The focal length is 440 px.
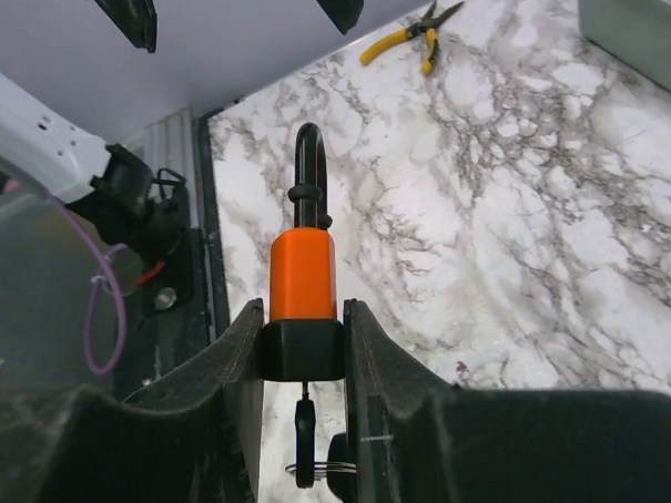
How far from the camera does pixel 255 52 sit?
0.697 metres

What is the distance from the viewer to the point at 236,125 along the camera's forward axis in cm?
66.6

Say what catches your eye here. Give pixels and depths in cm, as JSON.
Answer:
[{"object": "orange padlock", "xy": [302, 275], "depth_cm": 11.7}, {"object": "black shackle", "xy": [311, 173], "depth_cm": 13.4}, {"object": "black key", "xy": [305, 428], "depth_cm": 11.8}]

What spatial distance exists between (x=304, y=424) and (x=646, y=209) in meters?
0.390

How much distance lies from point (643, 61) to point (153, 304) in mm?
594

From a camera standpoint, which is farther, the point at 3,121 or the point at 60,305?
the point at 60,305

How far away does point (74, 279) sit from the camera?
60.9 cm

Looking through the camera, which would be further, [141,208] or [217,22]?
[217,22]

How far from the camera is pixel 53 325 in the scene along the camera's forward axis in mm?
578

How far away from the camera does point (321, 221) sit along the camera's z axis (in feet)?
0.434

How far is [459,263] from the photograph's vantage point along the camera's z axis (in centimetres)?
41.5

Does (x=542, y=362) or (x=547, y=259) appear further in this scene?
(x=547, y=259)

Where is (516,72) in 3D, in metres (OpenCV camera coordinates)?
(0.214, -0.212, 0.513)

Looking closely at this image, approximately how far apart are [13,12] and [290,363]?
725 millimetres

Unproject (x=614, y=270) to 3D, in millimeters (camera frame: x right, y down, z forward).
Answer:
(233, 16, 361)

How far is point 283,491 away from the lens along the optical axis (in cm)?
36.7

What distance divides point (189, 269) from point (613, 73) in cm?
52.8

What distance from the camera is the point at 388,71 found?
1.967 feet
